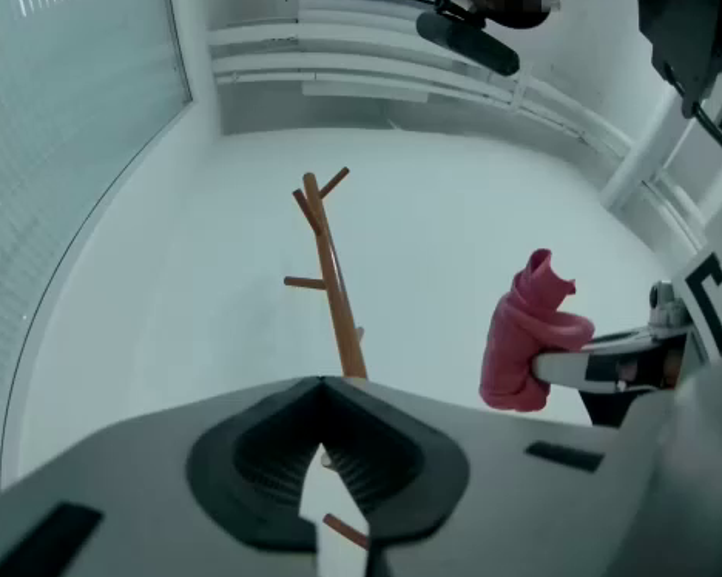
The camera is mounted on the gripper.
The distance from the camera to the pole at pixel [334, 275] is 362 millimetres.
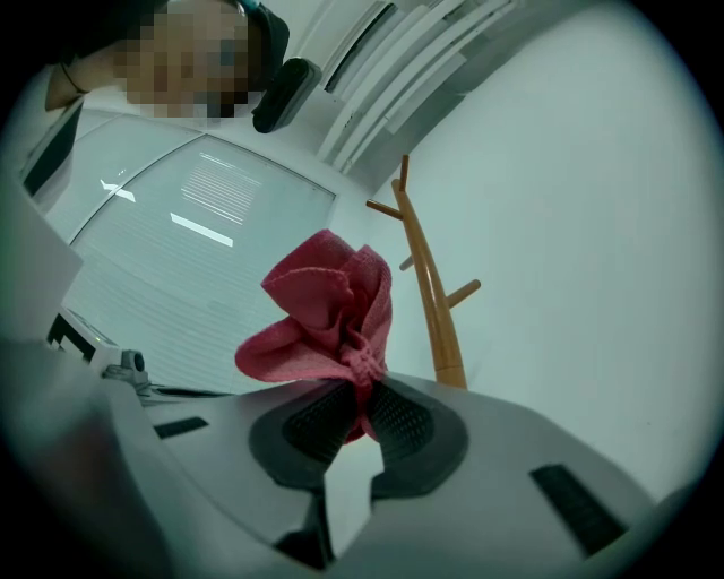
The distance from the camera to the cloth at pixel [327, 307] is 103 millimetres.
